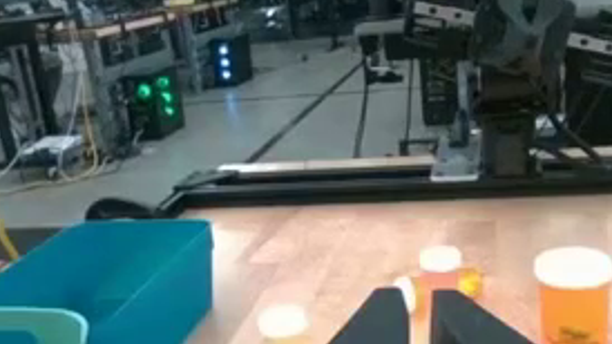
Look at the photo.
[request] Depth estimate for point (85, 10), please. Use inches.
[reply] About 195.8 inches from the camera.
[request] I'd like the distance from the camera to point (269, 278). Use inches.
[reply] I'd say 24.2 inches.
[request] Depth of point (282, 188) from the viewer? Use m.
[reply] About 0.802 metres from the camera.
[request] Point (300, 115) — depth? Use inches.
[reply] Estimated at 190.0 inches.
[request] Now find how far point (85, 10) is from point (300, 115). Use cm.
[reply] approx 160.1 centimetres
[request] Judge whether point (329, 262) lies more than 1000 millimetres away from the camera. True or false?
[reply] false
